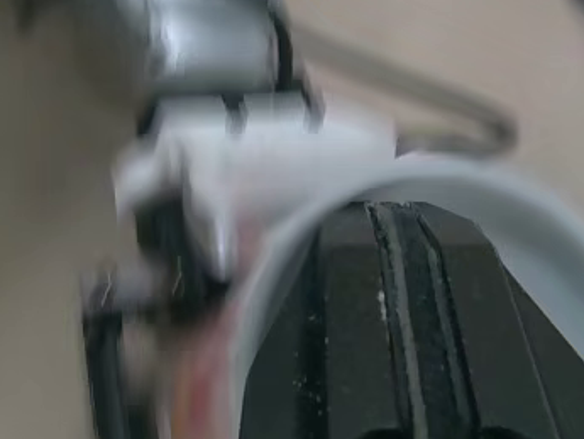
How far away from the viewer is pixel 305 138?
6.68 inches

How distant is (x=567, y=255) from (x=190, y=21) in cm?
16.0

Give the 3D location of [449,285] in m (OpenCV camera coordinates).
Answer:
(0.016, 0.007, 0.069)

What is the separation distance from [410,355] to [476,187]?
39 mm

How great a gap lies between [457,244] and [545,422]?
2.2cm

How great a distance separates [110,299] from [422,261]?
0.470 feet

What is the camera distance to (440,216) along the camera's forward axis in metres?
0.081

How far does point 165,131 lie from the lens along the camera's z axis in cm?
17.7

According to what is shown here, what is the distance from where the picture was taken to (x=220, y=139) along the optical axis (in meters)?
0.167

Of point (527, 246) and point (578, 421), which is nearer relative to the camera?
point (578, 421)

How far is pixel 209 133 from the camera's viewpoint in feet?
0.553

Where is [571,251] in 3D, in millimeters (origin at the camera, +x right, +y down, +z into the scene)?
(41, 5, 95)

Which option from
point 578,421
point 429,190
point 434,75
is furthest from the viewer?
point 434,75

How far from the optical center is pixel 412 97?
303mm

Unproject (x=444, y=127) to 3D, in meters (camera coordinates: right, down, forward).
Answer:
(0.071, -0.043, 0.302)

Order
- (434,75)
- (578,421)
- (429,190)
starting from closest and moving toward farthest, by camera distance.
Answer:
(578,421) < (429,190) < (434,75)

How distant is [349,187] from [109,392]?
132mm

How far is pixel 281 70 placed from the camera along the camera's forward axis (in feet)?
0.766

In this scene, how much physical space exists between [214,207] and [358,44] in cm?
17.0

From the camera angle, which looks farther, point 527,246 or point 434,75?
point 434,75

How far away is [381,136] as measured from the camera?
6.91 inches

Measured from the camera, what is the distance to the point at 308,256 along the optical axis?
7.8cm
